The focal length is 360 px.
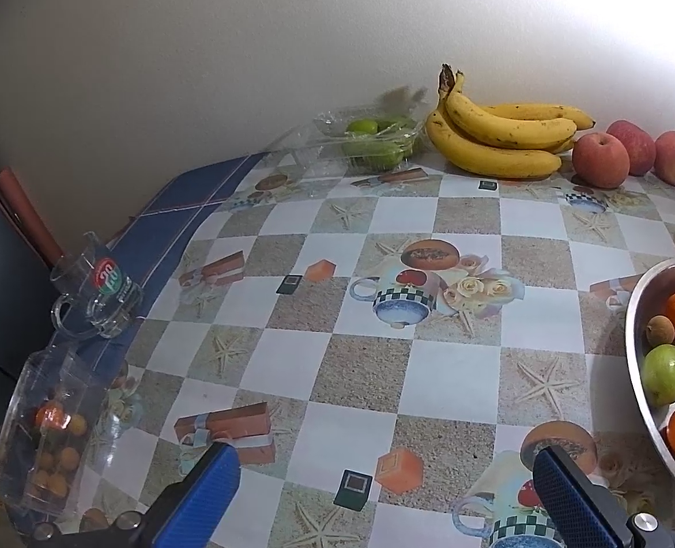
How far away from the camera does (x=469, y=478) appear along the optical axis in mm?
173

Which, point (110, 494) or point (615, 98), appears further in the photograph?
point (615, 98)

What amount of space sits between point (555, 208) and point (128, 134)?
81.2cm

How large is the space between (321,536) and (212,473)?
0.134 metres

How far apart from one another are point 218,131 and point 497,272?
56.2 centimetres

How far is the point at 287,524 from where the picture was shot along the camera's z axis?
0.595ft

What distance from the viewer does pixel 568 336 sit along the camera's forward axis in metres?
0.217

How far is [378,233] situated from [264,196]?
201 mm

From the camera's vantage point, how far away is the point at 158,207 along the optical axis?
0.609m

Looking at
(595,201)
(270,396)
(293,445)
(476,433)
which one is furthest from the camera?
(595,201)

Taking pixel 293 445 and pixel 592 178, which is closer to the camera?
pixel 293 445

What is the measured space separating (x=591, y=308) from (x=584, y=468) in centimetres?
12.9

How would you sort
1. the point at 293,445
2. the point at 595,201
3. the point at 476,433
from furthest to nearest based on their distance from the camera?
the point at 595,201 > the point at 293,445 > the point at 476,433

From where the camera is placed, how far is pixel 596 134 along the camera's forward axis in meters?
0.312

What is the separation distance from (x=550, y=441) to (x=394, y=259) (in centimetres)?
20.4

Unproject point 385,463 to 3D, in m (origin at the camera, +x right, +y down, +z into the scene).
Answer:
(0.028, 0.116, 0.195)

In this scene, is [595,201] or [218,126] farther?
[218,126]

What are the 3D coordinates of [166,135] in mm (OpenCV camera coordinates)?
(-358, -301, 639)

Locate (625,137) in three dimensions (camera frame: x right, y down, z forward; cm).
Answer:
(34.7, -19.8, 31.5)

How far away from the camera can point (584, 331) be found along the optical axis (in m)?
0.216

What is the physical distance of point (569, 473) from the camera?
68mm

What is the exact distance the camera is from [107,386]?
321 mm

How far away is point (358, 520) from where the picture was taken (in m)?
0.173
